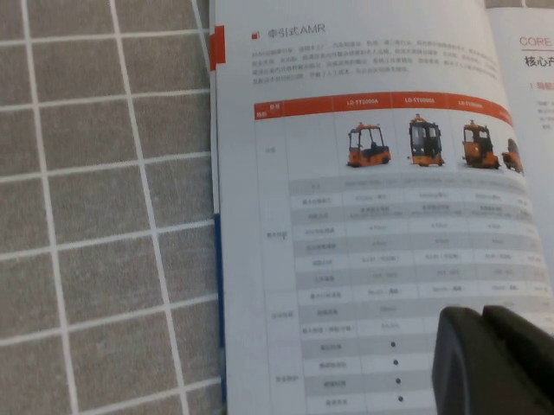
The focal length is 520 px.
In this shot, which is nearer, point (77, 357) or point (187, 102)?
point (77, 357)

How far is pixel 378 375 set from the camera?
267 mm

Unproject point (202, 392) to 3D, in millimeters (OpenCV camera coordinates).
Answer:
(-38, 94, 277)

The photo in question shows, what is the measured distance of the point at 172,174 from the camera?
31.8cm

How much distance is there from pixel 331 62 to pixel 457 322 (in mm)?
252

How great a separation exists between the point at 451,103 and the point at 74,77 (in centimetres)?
23.2

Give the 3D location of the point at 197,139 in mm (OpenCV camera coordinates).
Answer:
(-48, -48, 330)

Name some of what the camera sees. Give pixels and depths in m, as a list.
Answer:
- forklift page (389, 216): 0.293 m

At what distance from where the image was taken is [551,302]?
29.6 centimetres

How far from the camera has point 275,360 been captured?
27.0cm

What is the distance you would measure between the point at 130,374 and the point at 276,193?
125 millimetres

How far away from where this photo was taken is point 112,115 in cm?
32.1

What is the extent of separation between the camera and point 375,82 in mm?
320

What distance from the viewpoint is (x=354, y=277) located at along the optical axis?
28.1 centimetres

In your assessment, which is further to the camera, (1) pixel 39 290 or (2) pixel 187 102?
(2) pixel 187 102

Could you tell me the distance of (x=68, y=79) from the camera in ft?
1.062

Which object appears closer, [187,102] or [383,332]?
[383,332]
